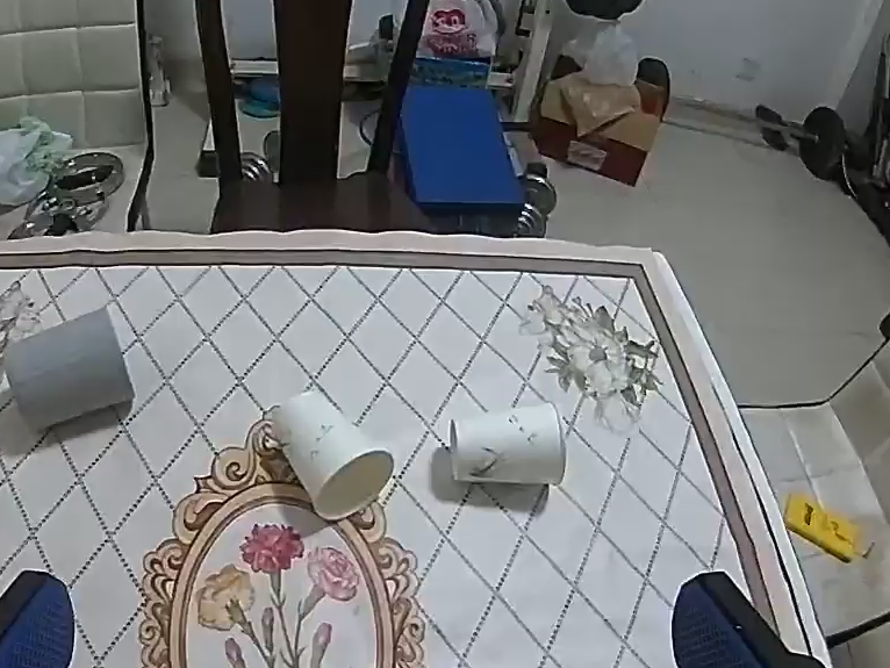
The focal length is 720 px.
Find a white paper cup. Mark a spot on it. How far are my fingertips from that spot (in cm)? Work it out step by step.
Where the fingertips would meet: at (378, 569), depth: about 12.9 cm
White paper cup: at (343, 472), depth: about 53.8 cm
Ahead = object depth - fingertip depth = 53.8 - 12.9 = 40.9 cm
Right of the fingertips: about -2.3 cm
Down from the fingertips: about 3.9 cm
Total distance = sqrt(ahead^2 + right^2 + down^2) = sqrt(40.9^2 + (-2.3)^2 + 3.9^2) = 41.1 cm
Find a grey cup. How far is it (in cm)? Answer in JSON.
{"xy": [65, 372], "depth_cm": 56.2}
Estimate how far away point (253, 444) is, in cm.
61.9
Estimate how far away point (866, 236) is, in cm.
231.5
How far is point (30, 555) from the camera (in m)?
0.525
